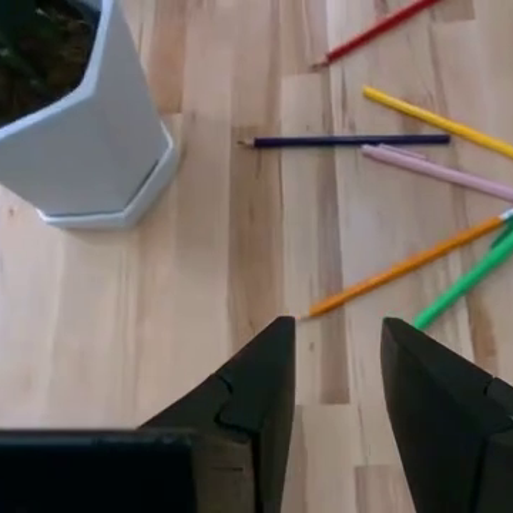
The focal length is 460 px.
1. If the goal is clearance from the pale pink pen located at (409, 161), is the correct sideways move for the gripper right or left?
Left
2. Should the robot shift its gripper right or left to close the space between the gripper and the orange pencil located at (479, 230)?
Right
3. From the camera's view, to reach the yellow pencil located at (458, 128), which way must the dark pencil located at (318, 141) travel horizontally?
Right
4. On screen, relative to the orange pencil located at (479, 230), is the dark pencil located at (318, 141) up or down?
Up
